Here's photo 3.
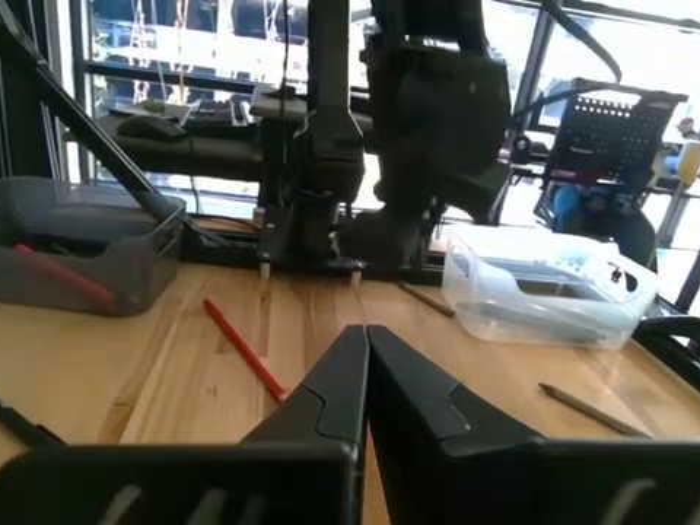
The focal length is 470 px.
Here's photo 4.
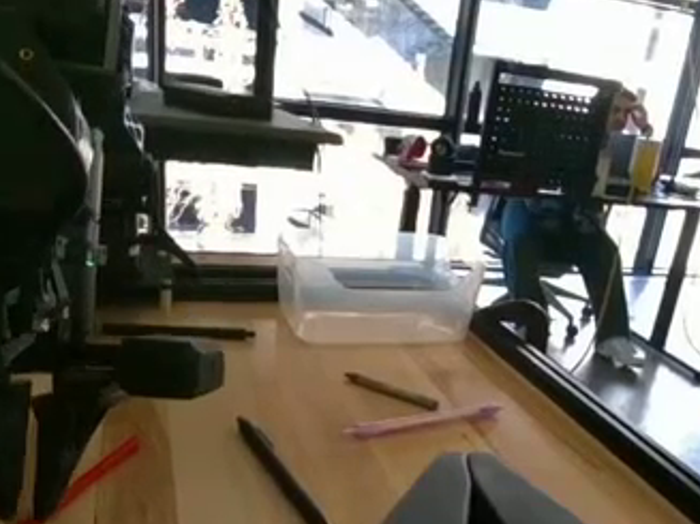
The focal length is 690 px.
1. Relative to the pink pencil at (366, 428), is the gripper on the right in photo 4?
Yes
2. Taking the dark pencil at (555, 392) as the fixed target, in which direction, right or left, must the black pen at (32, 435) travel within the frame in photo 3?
right
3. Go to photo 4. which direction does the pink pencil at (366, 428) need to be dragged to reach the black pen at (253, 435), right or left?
left
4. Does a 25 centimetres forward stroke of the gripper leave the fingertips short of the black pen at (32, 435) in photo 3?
No
